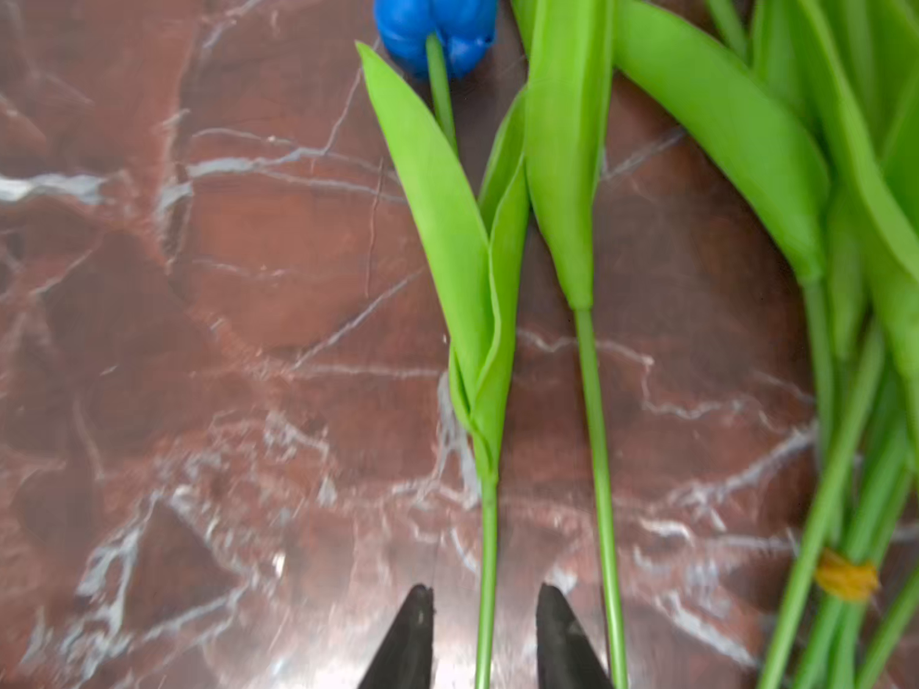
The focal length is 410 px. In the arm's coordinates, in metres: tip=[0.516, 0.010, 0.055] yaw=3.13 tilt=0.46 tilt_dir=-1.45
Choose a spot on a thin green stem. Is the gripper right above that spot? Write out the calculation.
Thin green stem: at (822, 514)
Spot straight below the gripper: (482, 534)
Gap right in the picture ~ 0.099 m
Gap up in the picture ~ 0.010 m
Picture right, in the arm's axes = (cos(yaw), sin(yaw)) = (cos(3.13), sin(3.13)) = (-1.000, 0.012)
Picture up, in the arm's axes = (-sin(yaw), cos(yaw)) = (-0.012, -1.000)
Move = gap right * picture right + gap up * picture up = 0.099 * (-1.000, 0.012) + 0.010 * (-0.012, -1.000) = (-0.099, -0.009) m
Goal = tip + move = (0.516, 0.010) + (-0.099, -0.009) = (0.417, 0.001) m
Distance to move = sqrt((-0.099)**2 + (-0.009)**2) = 0.099 m
Lined up (within 0.02 m)? 0.099 >= 0.02, so no
